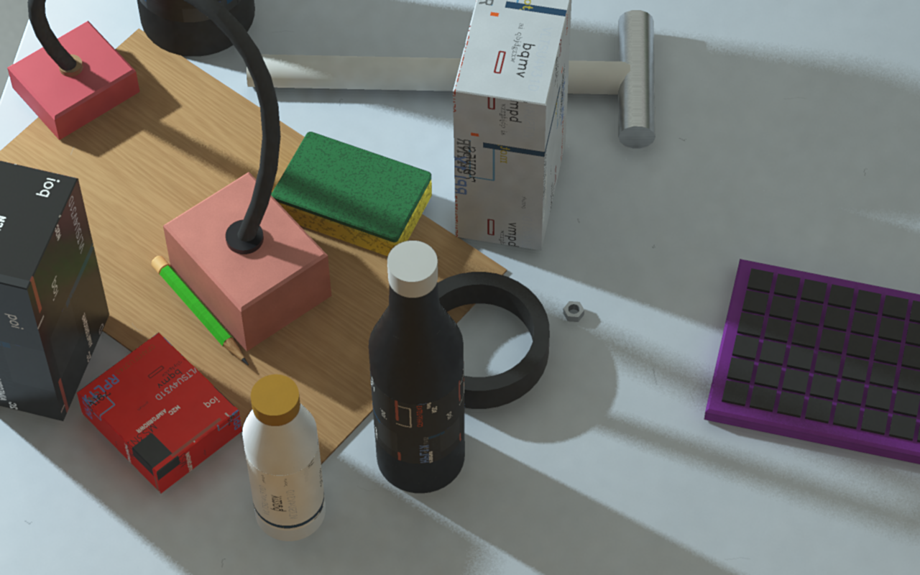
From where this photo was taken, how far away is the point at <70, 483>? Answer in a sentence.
The point at <70, 483> appears at a camera distance of 1.67 m.
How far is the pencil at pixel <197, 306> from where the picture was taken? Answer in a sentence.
In camera coordinates, the pencil at pixel <197, 306> has a depth of 1.73 m.
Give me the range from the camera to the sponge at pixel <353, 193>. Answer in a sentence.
Along the camera's viewing axis, the sponge at pixel <353, 193> is 1.76 m out.
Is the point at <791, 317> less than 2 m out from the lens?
yes
